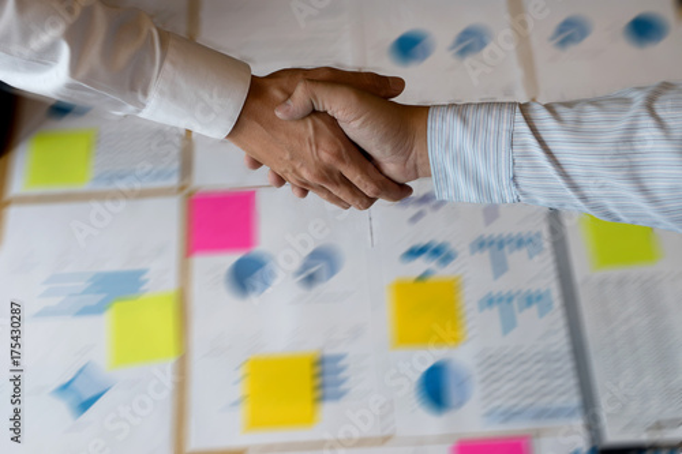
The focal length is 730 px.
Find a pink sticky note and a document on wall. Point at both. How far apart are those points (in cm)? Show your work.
Pink sticky note: at (223, 222), depth: about 79.2 cm
Document on wall: at (277, 319), depth: about 76.3 cm
Offset across the image: about 11.9 cm
Depth offset = 79.2 - 76.3 = 2.9 cm
Total distance = sqrt(offset across the image^2 + depth offset^2) = sqrt(11.9^2 + 2.9^2) = 12.2 cm
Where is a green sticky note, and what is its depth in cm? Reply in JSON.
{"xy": [619, 244], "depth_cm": 77.1}
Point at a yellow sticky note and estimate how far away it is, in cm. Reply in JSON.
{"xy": [281, 391], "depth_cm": 74.4}
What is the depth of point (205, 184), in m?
0.81
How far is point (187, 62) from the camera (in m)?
0.63
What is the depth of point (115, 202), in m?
0.80
